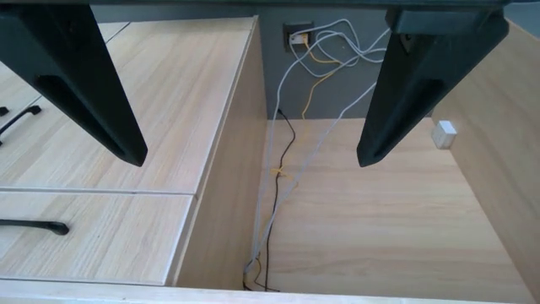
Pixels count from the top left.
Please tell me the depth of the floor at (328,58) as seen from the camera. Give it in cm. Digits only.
109.7
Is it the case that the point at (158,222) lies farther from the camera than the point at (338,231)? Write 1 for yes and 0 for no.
0
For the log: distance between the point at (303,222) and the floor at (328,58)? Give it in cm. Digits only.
61.8
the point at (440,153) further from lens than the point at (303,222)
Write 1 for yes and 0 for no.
1
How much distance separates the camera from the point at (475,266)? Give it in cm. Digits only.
78.7
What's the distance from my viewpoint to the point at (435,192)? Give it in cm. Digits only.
96.7
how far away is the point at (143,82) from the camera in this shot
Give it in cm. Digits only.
65.1
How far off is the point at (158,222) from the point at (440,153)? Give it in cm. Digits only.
108.4
